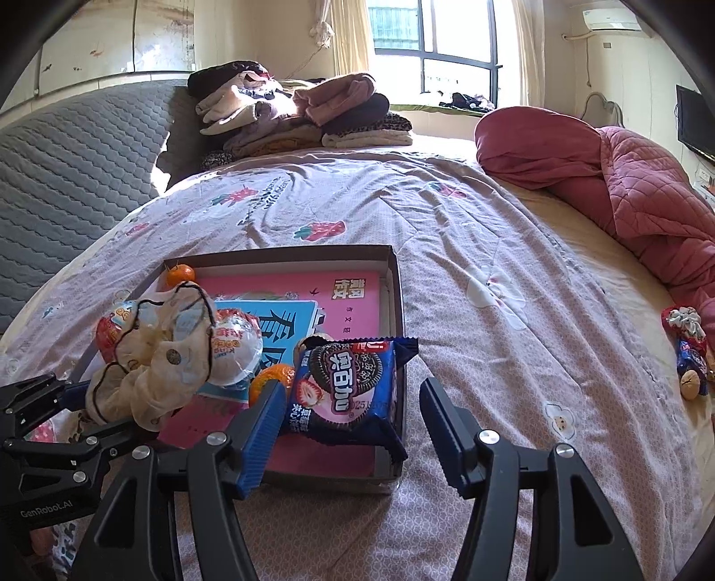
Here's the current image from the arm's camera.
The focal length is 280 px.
Checking the surface at (311, 405) against the surface at (502, 402), the one with less depth is the surface at (311, 405).
From where the picture was taken, the blue crinkly cookie packet at (349, 389) is about 127 mm away.
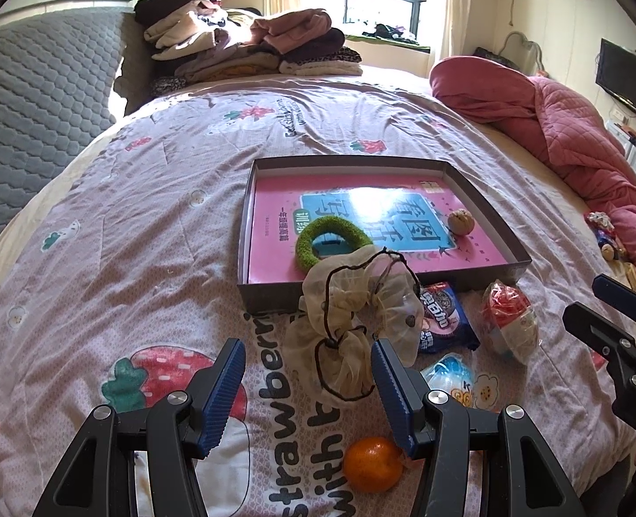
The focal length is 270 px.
Checking the surface at (295, 503) against the walnut at (461, 222), the one with less depth is the surface at (295, 503).
From where the picture was taken, the green scrunchie at (330, 246) is about 275 mm away.
